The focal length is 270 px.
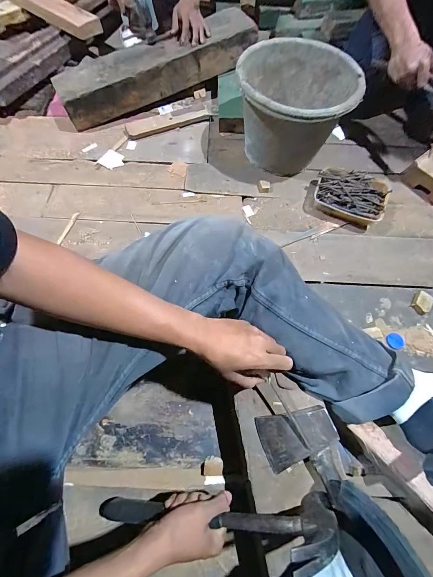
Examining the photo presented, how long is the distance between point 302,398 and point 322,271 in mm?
315

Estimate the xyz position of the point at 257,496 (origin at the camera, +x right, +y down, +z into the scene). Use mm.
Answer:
(59, 300, 391)

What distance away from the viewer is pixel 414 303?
1.996 feet

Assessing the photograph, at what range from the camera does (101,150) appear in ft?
2.536

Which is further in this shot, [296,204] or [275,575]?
[296,204]

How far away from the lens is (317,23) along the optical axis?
97.3 cm

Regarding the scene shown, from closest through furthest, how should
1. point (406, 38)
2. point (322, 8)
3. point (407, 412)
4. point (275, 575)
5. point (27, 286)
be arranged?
1. point (27, 286)
2. point (275, 575)
3. point (407, 412)
4. point (406, 38)
5. point (322, 8)

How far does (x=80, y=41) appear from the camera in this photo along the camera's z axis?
0.930 metres

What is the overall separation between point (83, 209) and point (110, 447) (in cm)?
55.4

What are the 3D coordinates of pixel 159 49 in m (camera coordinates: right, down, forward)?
(-0.172, -0.715, 0.811)

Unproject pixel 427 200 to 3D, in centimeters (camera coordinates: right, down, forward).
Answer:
(58.3, -24.4, 74.9)

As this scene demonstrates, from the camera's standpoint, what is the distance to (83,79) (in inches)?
30.50

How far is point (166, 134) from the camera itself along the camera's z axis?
807 mm

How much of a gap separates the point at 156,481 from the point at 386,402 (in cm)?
39.7

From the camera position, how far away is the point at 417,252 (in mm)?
673

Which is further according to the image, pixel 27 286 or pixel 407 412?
pixel 407 412

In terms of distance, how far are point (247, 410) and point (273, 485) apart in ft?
0.349

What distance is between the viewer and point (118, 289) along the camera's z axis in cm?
30.7

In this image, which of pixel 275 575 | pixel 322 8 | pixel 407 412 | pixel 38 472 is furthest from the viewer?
pixel 322 8

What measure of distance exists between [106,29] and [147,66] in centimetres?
45.9

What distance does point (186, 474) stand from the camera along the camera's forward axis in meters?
0.466

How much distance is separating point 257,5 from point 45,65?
84.6cm

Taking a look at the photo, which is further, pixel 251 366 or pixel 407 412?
pixel 407 412
